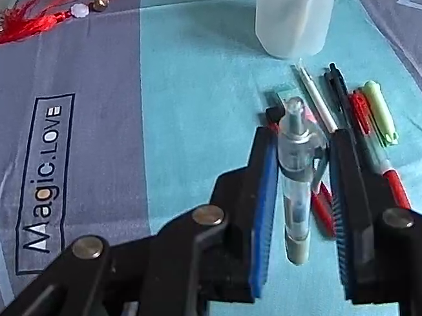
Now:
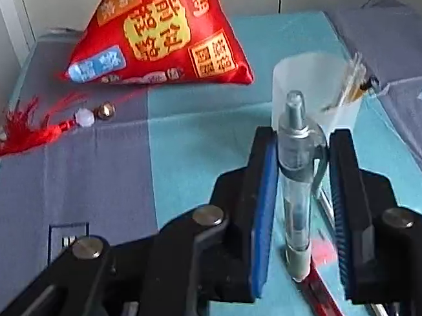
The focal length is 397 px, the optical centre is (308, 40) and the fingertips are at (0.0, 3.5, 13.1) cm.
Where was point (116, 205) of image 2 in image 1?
[104, 78]
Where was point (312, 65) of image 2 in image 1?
out of view
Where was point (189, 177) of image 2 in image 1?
[177, 55]
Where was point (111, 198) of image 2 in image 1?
[99, 72]
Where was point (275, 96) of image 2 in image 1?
out of view
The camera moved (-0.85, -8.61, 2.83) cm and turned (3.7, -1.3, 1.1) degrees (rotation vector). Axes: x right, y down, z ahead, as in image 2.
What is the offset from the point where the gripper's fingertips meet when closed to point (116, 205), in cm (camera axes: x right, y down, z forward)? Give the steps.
Match in image 1: (104, 78)
Lens distortion: too large to triangulate
Depth by eye: about 29.6 cm
Right of the camera: about -16.8 cm
Down from the camera: about 14.4 cm
From the fingertips = (right, down, depth) - fingertips = (-16.8, 14.4, 29.6) - (0.0, 3.5, 13.1) = (-16.8, 10.9, 16.5) cm
Would closing now pinch that exact spot? no
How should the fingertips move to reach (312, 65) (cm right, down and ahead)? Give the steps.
Match in image 1: out of view, so can't triangulate
Depth by eye: about 34.6 cm
Right of the camera = (x - centre x) * depth / focal length = (312 - 308) * 34.6 / 397 = 0.3 cm
Down from the camera = (y - centre y) * depth / focal length = (65 - 40) * 34.6 / 397 = 2.2 cm
From the fingertips = (right, down, depth) - fingertips = (0.3, 2.2, 34.6) - (0.0, 3.5, 13.1) = (0.3, -1.3, 21.5) cm
Would closing now pinch that exact spot? no
